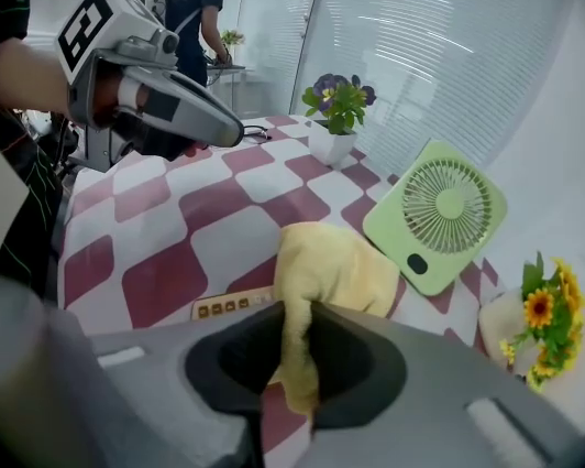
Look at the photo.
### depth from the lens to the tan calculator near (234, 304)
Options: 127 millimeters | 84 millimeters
127 millimeters

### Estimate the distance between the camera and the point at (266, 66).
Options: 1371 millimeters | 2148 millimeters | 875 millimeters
875 millimeters

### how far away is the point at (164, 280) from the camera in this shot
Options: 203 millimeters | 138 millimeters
138 millimeters

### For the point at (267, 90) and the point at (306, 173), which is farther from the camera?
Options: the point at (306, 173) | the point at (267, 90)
the point at (267, 90)

